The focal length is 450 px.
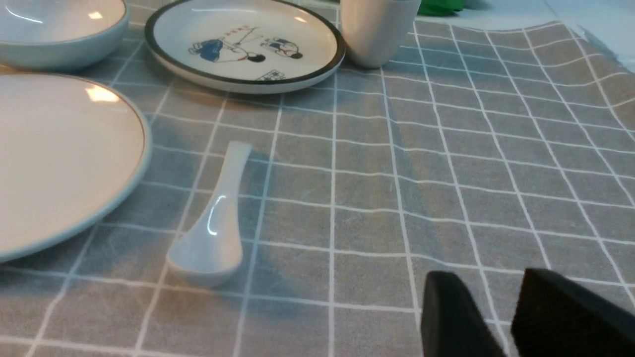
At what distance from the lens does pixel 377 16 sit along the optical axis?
42.3cm

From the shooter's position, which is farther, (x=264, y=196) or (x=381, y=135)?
(x=381, y=135)

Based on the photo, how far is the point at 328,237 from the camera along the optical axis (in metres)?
0.295

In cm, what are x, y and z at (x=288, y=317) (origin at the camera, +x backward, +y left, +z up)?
(-24.8, 2.1, -7.2)

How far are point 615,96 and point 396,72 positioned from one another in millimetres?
240

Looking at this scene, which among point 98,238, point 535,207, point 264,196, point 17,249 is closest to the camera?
point 17,249

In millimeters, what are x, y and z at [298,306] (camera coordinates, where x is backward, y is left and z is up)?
(-254, 16, -68)

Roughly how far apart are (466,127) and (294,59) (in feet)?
0.590

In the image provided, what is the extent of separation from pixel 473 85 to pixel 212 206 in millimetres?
319

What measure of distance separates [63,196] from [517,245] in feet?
0.985

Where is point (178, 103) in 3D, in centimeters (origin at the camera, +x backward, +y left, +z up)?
(-38.0, 12.5, 7.0)

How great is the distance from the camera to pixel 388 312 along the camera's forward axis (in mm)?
259

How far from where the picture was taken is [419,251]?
29.5 centimetres

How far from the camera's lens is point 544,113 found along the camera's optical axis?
1.492ft

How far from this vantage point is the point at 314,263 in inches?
10.93

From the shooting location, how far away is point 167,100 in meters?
0.381

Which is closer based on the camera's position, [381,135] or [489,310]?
[489,310]

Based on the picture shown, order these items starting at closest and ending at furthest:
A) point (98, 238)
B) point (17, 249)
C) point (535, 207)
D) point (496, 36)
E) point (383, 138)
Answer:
point (17, 249), point (98, 238), point (535, 207), point (383, 138), point (496, 36)

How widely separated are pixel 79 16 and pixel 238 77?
0.191m

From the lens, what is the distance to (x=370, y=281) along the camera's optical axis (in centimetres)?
27.3

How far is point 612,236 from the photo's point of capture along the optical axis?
333 millimetres

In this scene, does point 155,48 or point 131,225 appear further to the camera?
point 155,48

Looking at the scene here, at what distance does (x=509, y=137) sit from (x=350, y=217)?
194 mm
